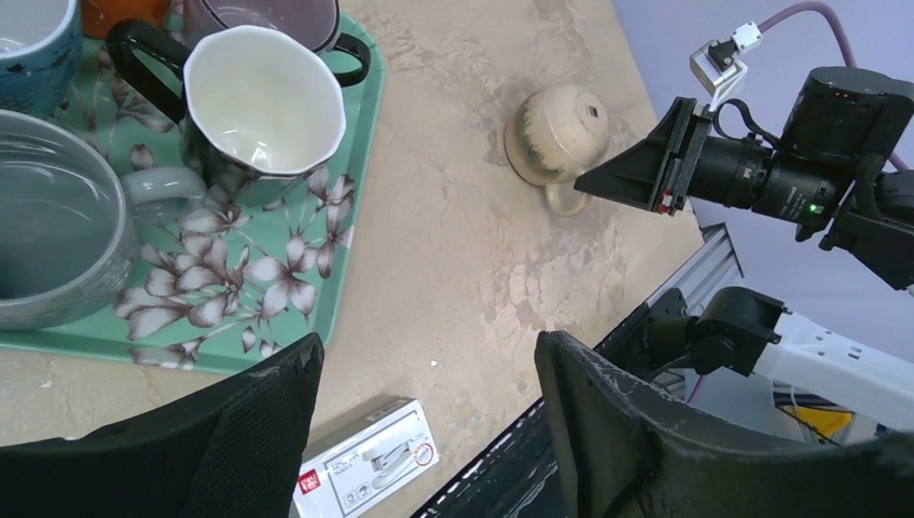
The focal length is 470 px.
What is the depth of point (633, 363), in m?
0.566
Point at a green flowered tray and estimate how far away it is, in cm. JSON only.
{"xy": [239, 275], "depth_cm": 33.0}
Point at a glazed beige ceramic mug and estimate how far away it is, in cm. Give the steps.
Pixel: (556, 130)
Endpoints: (526, 181), (602, 107)
Span in the image = √((602 - 526)² + (181 - 107)²) = 106 px
Physical span ≈ 10.6 cm
Distance = focal length × physical span / span in the image = 470 × 10.6 / 106 = 47.0 cm
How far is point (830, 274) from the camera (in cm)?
68.1
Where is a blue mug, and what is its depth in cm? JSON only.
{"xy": [49, 49], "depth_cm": 20.4}
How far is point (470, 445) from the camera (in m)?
0.425
